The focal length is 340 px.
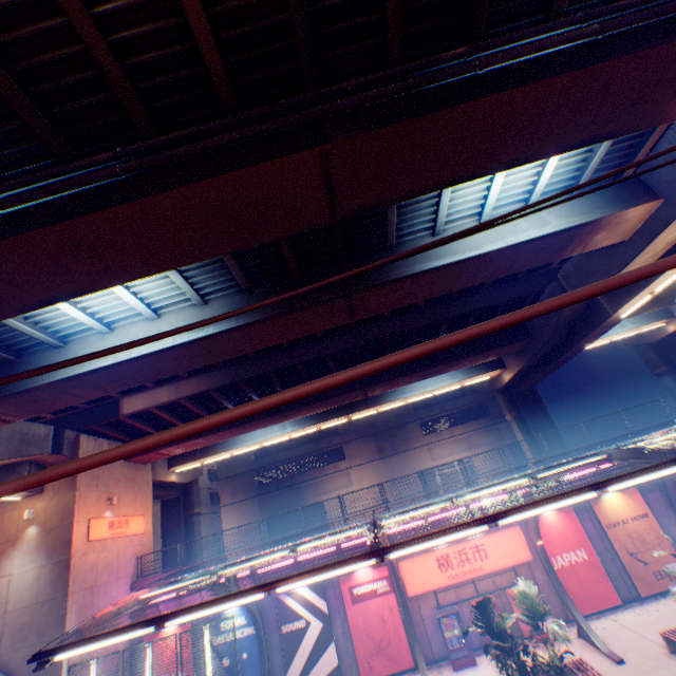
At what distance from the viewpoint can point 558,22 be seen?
699 cm

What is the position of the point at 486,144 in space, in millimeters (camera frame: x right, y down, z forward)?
(3430, -4480, 7812)

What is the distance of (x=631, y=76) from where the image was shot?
7281 mm

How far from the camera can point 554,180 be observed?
1168cm

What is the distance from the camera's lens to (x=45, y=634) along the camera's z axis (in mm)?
14992

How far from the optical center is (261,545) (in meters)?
19.2

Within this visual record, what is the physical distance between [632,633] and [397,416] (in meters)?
28.2

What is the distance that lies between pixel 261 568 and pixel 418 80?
21.4 m

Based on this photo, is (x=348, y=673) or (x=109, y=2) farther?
(x=348, y=673)

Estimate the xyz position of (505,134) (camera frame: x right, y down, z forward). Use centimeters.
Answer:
(383, -465, 772)

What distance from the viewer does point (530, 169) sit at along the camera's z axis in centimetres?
1102

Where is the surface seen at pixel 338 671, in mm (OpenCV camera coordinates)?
(26, 16160, 16391)

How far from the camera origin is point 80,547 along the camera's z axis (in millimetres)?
16781

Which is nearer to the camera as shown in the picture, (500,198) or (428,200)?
(428,200)

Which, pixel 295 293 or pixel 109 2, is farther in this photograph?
pixel 109 2

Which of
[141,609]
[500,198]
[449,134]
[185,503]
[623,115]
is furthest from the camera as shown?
[185,503]

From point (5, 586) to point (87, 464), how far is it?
2419 centimetres

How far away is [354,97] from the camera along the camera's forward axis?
6688 millimetres

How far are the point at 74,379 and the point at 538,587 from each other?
897 inches

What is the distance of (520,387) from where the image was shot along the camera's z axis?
28297mm

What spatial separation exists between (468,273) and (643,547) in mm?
17243

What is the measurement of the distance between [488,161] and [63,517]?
23722mm

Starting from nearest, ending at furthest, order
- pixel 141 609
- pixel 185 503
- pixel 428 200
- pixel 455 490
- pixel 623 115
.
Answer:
pixel 623 115 → pixel 428 200 → pixel 455 490 → pixel 141 609 → pixel 185 503
